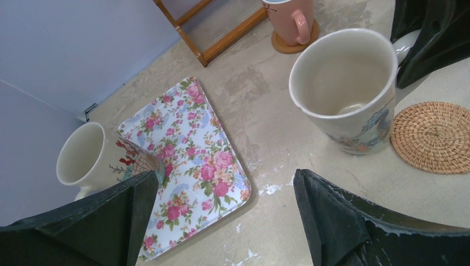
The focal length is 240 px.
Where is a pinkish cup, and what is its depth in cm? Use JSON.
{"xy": [289, 12], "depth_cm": 35.7}
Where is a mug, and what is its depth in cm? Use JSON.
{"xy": [102, 159], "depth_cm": 31.2}
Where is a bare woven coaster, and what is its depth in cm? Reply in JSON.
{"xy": [431, 124], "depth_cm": 29.9}
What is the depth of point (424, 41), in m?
0.184
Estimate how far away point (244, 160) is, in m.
0.384
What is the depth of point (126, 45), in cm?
57.4
